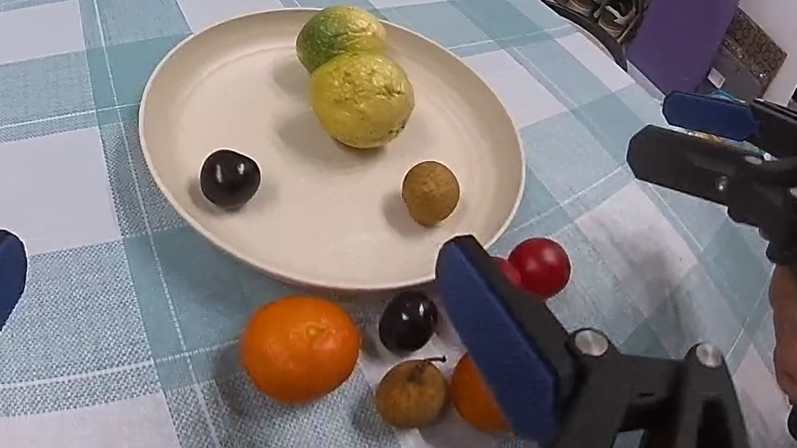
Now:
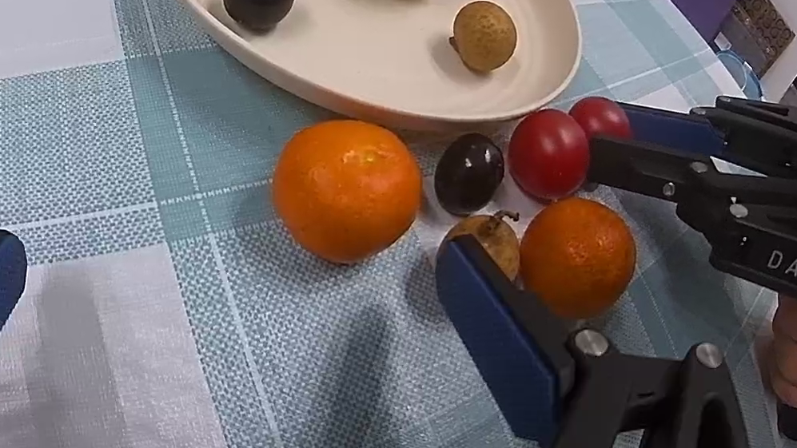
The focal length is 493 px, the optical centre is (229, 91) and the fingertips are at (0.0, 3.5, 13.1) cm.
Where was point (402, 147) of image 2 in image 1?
[342, 317]
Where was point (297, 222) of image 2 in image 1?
[260, 377]
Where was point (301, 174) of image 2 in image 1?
[261, 343]
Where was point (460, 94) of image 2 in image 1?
[405, 253]
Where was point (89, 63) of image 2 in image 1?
[93, 243]
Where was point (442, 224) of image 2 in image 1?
[385, 363]
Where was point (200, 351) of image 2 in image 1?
out of view
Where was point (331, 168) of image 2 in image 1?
[283, 340]
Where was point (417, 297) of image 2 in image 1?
[363, 423]
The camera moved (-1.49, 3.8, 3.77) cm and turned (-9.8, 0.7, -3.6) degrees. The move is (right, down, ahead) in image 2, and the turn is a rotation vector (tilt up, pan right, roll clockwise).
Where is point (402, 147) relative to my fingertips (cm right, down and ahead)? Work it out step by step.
Same point in image 1: (342, 317)
Lens distortion: large, but it mostly cancels out here
Corrected for the turn = (342, 317) rotated by (9.8, -0.7, 3.6) degrees = (318, 227)
Shift in x = 318 − 402 = -84 px
Pixels from centre = 318 − 229 = 89 px
Depth = (focal length × move right − pixels from centre × move ahead) / shift = (493 × (-1.49) − 89 × 3.77) / (-84) = (-734.57 − 335.53) / (-84) = -1070.1 / (-84) = 12.7 cm
Right of the camera ≈ 4.7 cm
Down from the camera ≈ 1.5 cm
From the fingertips = (right, down, depth) − fingertips = (4.7, 1.5, 12.7) − (0.0, 3.5, 13.1) = (4.7, -2.0, -0.4) cm
Would the fingertips close on that exact spot? no
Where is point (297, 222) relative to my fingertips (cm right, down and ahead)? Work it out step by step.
Same point in image 1: (260, 377)
Lens distortion: large, but it mostly cancels out here
Corrected for the turn = (260, 377) rotated by (9.8, -0.7, 3.6) degrees = (238, 275)
Shift in x = 238 − 297 = -59 px
Pixels from centre = 238 − 229 = 9 px
Depth = (focal length × move right − pixels from centre × move ahead) / shift = (493 × (-1.49) − 9 × 3.77) / (-59) = (-734.57 − 33.93) / (-59) = -768.5 / (-59) = 13.0 cm
Right of the camera ≈ 1.9 cm
Down from the camera ≈ 3.6 cm
From the fingertips = (right, down, depth) − fingertips = (1.9, 3.6, 13.0) − (0.0, 3.5, 13.1) = (1.9, 0.1, -0.1) cm
Would the fingertips close on that exact spot? yes
